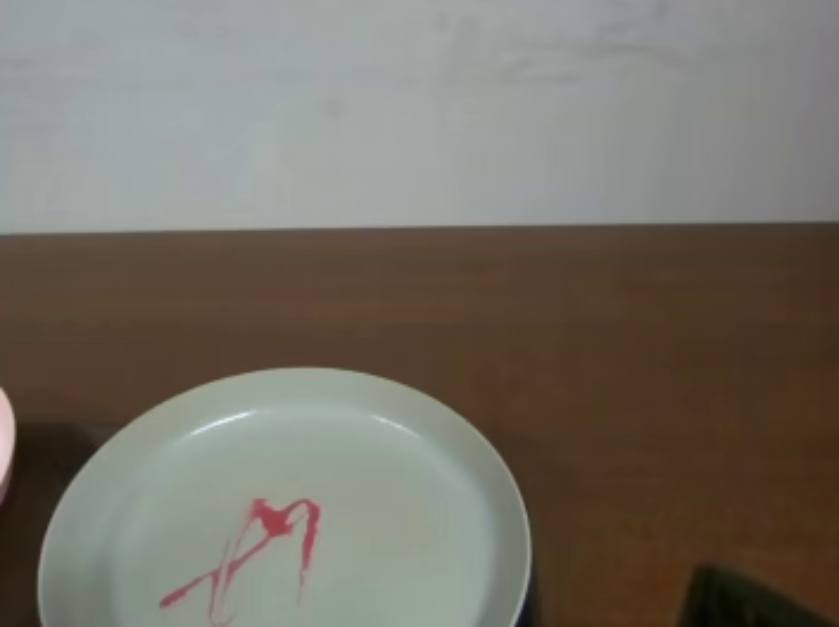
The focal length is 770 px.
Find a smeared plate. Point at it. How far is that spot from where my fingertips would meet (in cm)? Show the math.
Where the fingertips would meet: at (305, 598), depth ≈ 9.5 cm
Smeared plate: at (284, 564), depth ≈ 31.6 cm
Ahead = object depth - fingertip depth = 31.6 - 9.5 = 22.1 cm
Right of the fingertips ≈ -0.9 cm
Down from the fingertips ≈ 6.7 cm
Distance = sqrt(ahead^2 + right^2 + down^2) = sqrt(22.1^2 + (-0.9)^2 + 6.7^2) = 23.1 cm
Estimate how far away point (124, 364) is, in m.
0.479
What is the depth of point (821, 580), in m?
0.298
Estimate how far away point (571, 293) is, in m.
0.519
